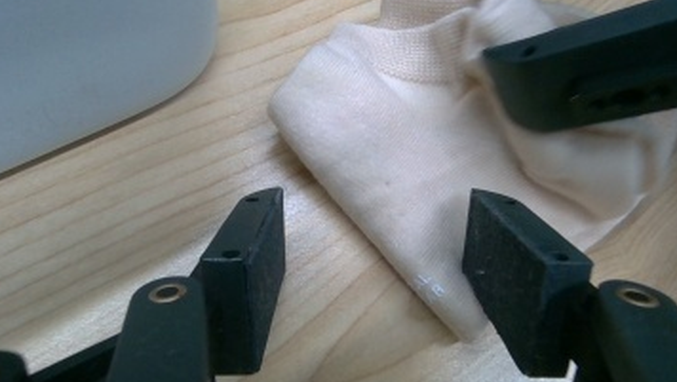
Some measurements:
> Judge whether the spot at (434, 118) lies more than 2 inches away from the camera. Answer yes or no.
yes
> Need depth of the spot at (56, 44) from the camera. Report lengths in inches.
about 3.4 inches
> How far apart are the spot at (620, 206) and the spot at (56, 44) in real space, point to point? Report lengths in inches.
about 5.3 inches
> What's the camera's distance to the spot at (16, 16)? Report lengths in inches.
about 3.0 inches
> how far away is the spot at (35, 354) from the camera in this shot
Report lengths in inches.
about 3.5 inches
